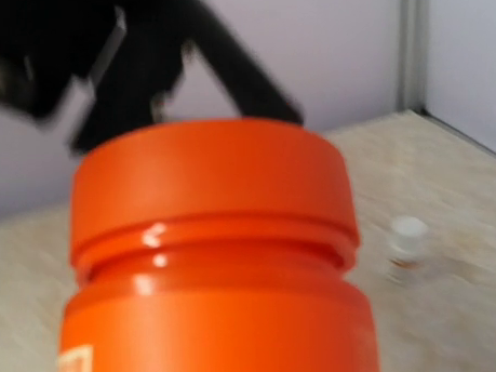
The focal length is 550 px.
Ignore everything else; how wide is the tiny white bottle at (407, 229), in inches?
About 1.3 in, judging by the image.
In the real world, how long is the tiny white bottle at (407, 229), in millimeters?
About 63 mm.
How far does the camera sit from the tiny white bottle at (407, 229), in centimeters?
The tiny white bottle at (407, 229) sits about 47.3 cm away.
